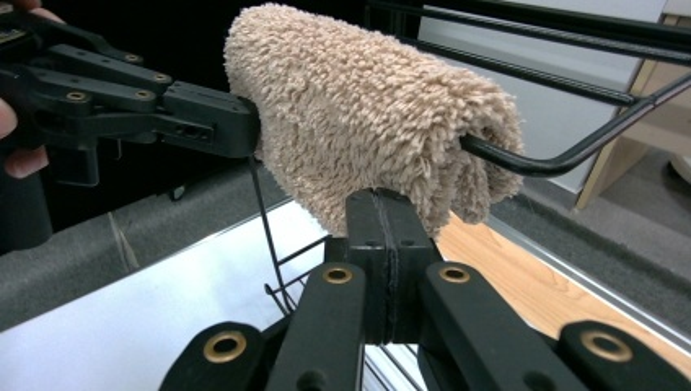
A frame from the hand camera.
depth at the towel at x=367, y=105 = 12.1cm
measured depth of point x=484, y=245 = 43.6cm
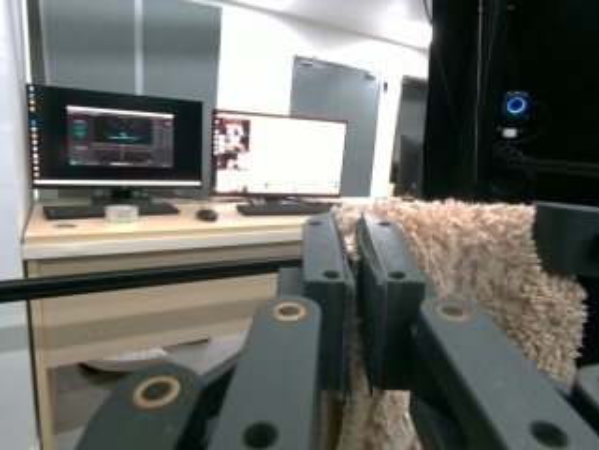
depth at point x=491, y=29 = 131.5cm
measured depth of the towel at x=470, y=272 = 13.2cm
